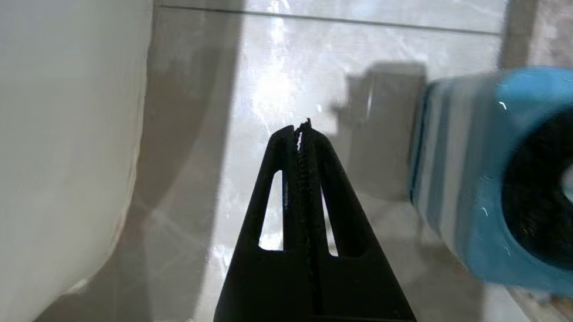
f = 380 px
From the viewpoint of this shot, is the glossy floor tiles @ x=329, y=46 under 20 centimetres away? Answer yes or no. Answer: no
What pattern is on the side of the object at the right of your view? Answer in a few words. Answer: Blue and white stripes
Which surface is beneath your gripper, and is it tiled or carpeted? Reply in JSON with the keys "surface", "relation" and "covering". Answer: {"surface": "floor", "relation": "under the gripper", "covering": "tiled"}
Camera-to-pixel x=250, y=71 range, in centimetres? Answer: about 36.9 centimetres
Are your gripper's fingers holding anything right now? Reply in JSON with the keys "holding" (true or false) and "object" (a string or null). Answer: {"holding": false, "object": null}
